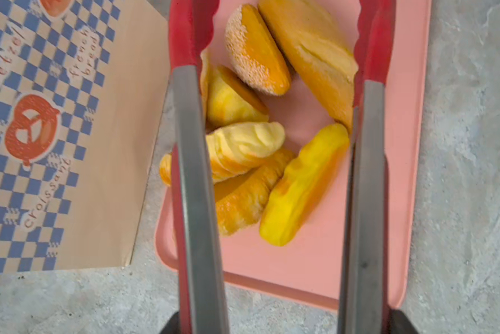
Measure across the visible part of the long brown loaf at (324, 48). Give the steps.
True size ≈ 6.1 cm
Edges: (293, 67), (343, 37)
Apparent size = √((343 - 293)² + (67 - 37)²) = 58 px
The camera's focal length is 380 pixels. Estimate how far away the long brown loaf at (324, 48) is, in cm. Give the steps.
Depth = focal length × true size / apparent size = 380 × 6.1 / 58 = 40.0 cm
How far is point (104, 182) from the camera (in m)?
0.372
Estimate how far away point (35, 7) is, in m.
0.300
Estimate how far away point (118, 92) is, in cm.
39.1
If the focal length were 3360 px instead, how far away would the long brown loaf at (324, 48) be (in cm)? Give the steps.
Depth = focal length × true size / apparent size = 3360 × 6.1 / 58 = 353.4 cm
